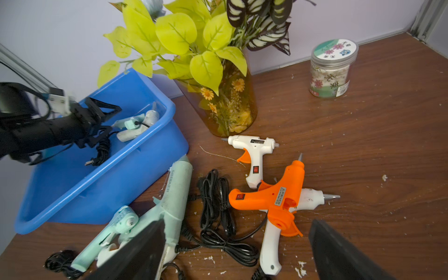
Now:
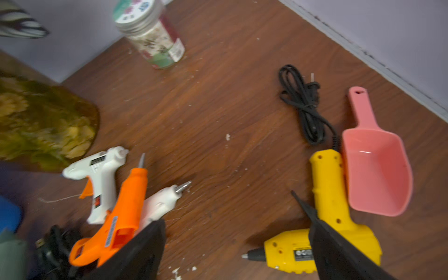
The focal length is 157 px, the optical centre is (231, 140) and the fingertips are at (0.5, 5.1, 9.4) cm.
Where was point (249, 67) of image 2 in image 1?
[425, 125]
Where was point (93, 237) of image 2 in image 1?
[256, 193]
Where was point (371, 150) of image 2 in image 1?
out of view
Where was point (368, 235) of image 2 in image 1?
out of view
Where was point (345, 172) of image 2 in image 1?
out of view
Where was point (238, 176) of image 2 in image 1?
[392, 219]
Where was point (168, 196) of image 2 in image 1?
[317, 197]
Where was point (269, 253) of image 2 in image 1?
out of view
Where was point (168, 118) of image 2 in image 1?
[319, 136]
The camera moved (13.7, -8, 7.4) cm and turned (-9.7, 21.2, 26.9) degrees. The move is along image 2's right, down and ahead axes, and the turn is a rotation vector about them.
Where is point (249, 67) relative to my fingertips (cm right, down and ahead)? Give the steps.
Same point in image 1: (425, 125)
Lens distortion: small
Corrected for the turn = (425, 125) rotated by (9.7, -21.2, -26.9) degrees = (304, 49)
Shift in x = 304 - 249 = 55 px
Pixels from centre = 304 - 231 = 73 px
Depth = (focal length × move right - pixels from centre × move ahead) / shift = (157 × 13.7 - 73 × 7.4) / 55 = (2150.9 - 540.2) / 55 = 1610.7 / 55 = 29.3 cm
Right of the camera ≈ 3.4 cm
Down from the camera ≈ -12.9 cm
Offset = (right, down, depth) - fingertips = (3.4, -12.9, 29.3) - (0.5, 5.1, 9.4) = (2.9, -18.0, 19.9) cm
Between the fingers? no
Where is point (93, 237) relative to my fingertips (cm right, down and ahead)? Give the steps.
Same point in image 1: (256, 193)
Lens distortion: small
Corrected for the turn = (256, 193) rotated by (9.7, -21.2, -26.9) degrees = (214, 162)
Shift in x = 214 - 93 = 121 px
Pixels from centre = 214 - 231 = -17 px
Depth = (focal length × move right - pixels from centre × move ahead) / shift = (157 × 13.7 - (-17) × 7.4) / 121 = (2150.9 - (-125.8)) / 121 = 2276.7 / 121 = 18.8 cm
Right of the camera ≈ -16.6 cm
Down from the camera ≈ 10.9 cm
Offset = (right, down, depth) - fingertips = (-16.6, 10.9, 18.8) - (0.5, 5.1, 9.4) = (-17.1, 5.8, 9.4) cm
Between the fingers? no
